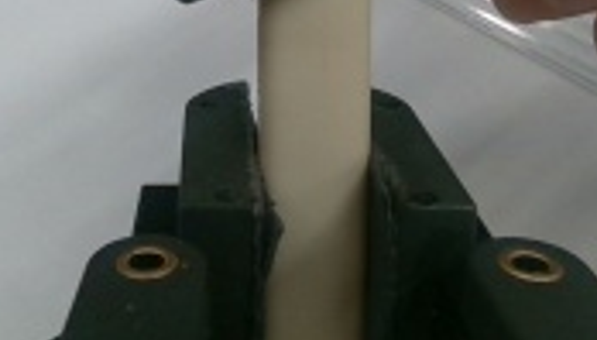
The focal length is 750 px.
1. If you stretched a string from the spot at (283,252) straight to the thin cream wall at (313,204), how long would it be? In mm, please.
7 millimetres
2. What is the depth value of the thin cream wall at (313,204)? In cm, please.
8.7 centimetres
